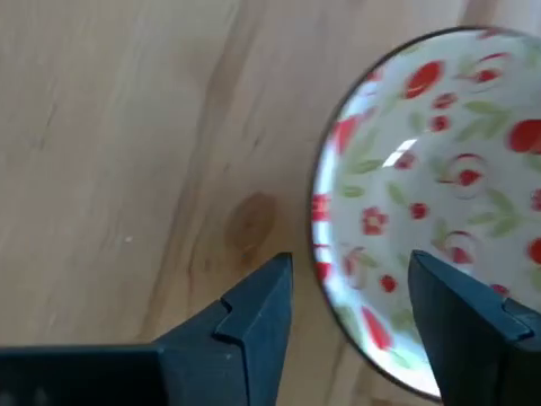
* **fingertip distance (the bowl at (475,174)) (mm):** 80
